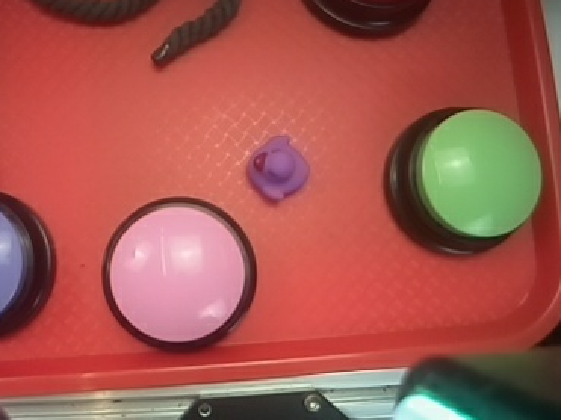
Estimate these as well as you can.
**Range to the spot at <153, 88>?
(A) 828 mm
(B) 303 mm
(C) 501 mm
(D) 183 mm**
B

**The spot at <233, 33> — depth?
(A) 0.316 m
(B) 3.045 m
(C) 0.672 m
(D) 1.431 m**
A

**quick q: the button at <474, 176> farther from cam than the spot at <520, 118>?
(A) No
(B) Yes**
A

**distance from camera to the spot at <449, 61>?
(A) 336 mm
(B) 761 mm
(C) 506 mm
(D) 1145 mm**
A

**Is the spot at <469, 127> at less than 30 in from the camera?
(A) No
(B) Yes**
B

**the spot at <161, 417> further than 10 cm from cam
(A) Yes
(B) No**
A

